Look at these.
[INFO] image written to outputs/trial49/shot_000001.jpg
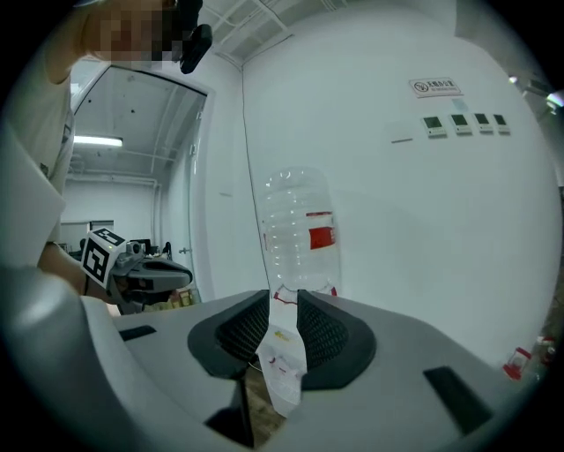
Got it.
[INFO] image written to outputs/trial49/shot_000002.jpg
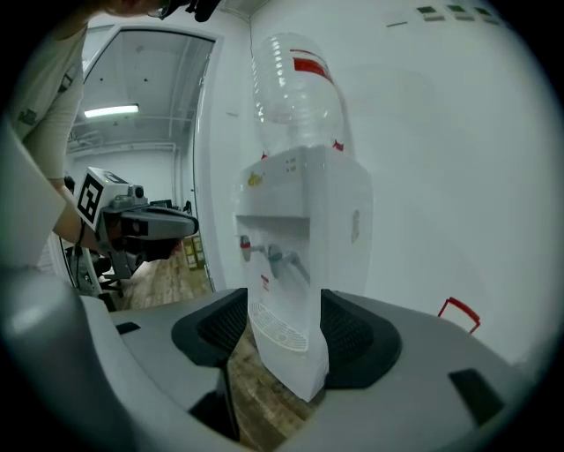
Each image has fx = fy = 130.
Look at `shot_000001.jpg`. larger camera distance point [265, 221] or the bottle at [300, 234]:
point [265, 221]
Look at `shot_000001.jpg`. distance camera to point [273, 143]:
70.9 cm
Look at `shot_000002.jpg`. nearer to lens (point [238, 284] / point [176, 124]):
point [238, 284]
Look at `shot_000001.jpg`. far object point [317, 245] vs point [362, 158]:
point [362, 158]
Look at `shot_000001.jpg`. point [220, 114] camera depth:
85.7 cm
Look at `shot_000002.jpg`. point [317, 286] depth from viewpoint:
20.0 cm
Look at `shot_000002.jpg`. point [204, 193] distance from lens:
70.2 cm
